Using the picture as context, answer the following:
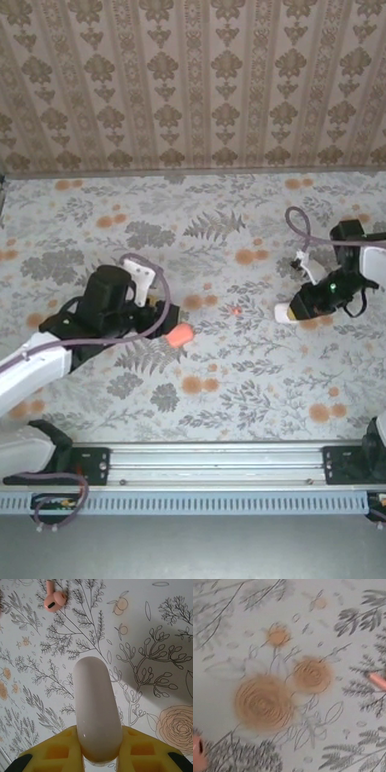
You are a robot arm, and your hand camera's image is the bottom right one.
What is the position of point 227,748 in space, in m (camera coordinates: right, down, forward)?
(-0.038, 0.045, 0.220)

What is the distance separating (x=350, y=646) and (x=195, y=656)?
11.5 centimetres

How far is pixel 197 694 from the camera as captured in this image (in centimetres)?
23.2

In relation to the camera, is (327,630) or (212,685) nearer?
(212,685)

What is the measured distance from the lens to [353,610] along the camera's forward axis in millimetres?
292

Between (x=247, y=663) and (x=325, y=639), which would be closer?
(x=247, y=663)

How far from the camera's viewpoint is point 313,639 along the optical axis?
10.66 inches

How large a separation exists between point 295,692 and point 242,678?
37mm

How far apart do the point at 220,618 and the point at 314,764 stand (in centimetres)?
12.1

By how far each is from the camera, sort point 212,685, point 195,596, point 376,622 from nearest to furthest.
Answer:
point 212,685 → point 195,596 → point 376,622

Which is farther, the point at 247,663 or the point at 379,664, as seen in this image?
the point at 379,664

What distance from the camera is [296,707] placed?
0.798 feet

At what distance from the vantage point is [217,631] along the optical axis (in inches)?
10.05

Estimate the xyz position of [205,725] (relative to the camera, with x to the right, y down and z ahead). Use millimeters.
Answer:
(-52, 31, 224)

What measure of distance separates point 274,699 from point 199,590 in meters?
0.098

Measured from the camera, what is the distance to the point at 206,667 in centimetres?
24.1

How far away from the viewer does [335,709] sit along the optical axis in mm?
249

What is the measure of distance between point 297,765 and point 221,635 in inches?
4.08

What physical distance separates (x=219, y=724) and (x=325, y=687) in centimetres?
7.9

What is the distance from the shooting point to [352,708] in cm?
25.2

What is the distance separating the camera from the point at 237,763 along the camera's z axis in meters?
0.217

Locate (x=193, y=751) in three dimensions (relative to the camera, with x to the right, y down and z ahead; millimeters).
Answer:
(-54, 43, 202)

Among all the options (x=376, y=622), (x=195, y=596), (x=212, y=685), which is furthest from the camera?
(x=376, y=622)
